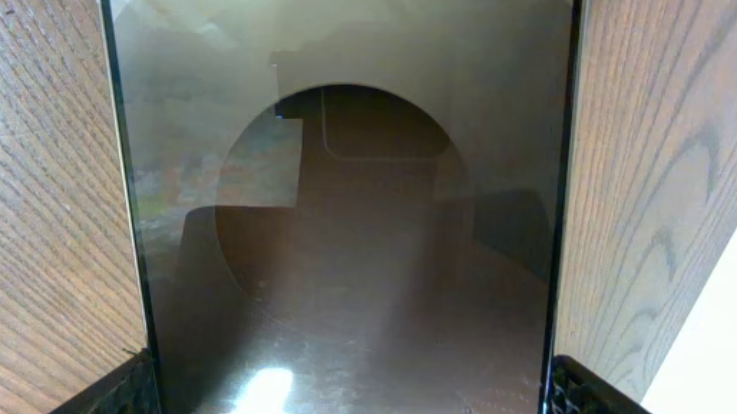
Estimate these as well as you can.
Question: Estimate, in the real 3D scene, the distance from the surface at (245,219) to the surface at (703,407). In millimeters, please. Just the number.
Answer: 772

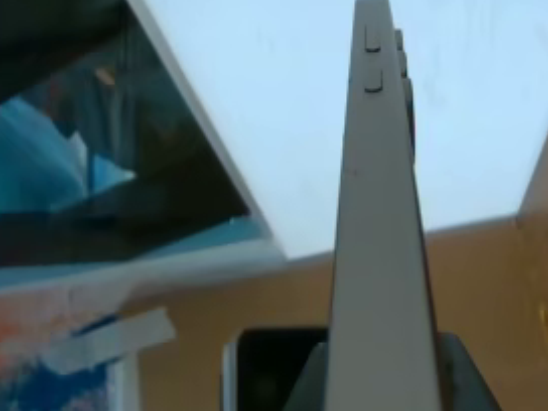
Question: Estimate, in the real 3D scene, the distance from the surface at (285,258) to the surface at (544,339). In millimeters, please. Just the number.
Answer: 389

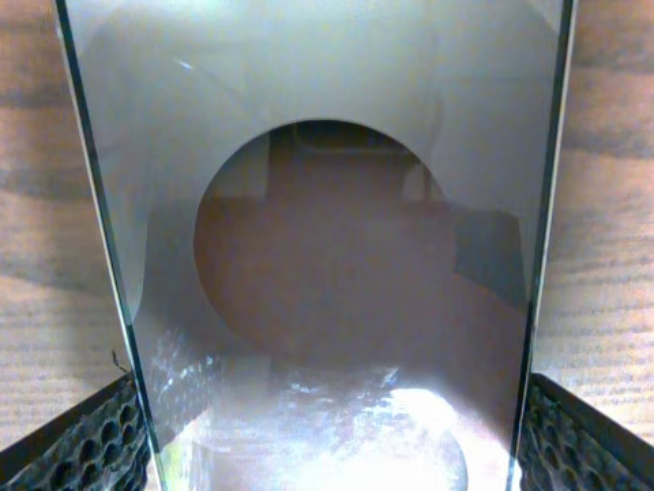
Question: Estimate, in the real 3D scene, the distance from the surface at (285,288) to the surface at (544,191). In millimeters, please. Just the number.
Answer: 53

